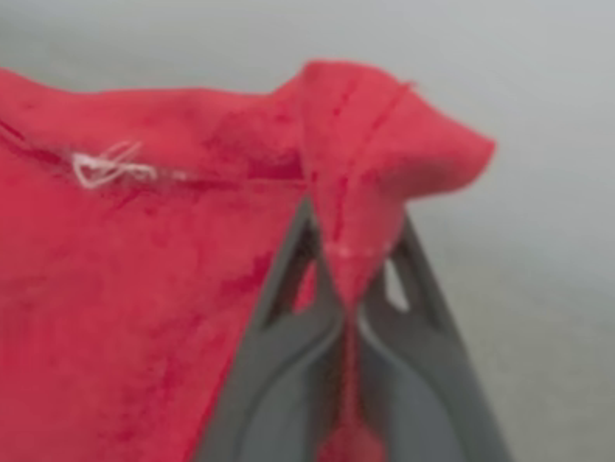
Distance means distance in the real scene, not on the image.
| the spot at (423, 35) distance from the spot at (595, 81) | 12.5 cm |
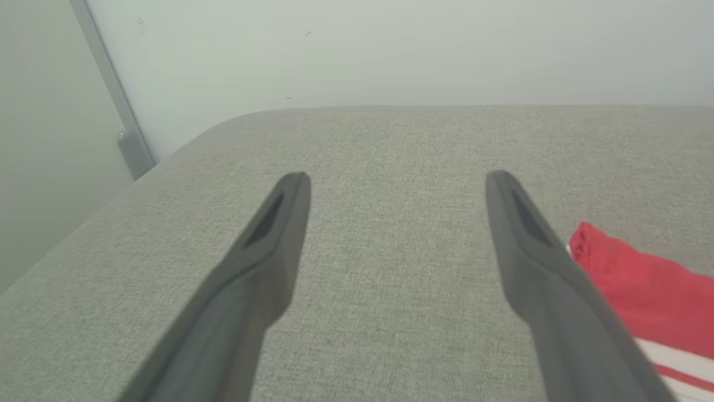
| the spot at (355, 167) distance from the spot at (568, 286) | 32.4 cm |
